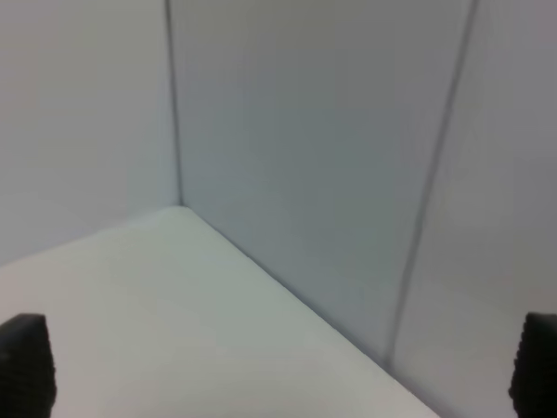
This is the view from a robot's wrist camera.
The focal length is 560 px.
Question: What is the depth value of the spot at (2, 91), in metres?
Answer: 0.571 m.

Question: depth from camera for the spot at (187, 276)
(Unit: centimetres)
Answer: 67.0 cm.

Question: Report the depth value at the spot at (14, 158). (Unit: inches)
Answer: 24.1 in.

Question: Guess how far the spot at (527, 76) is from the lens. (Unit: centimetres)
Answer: 34.1 cm.

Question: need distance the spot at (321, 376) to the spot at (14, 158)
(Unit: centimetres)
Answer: 40.0 cm.

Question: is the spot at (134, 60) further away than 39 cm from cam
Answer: Yes.

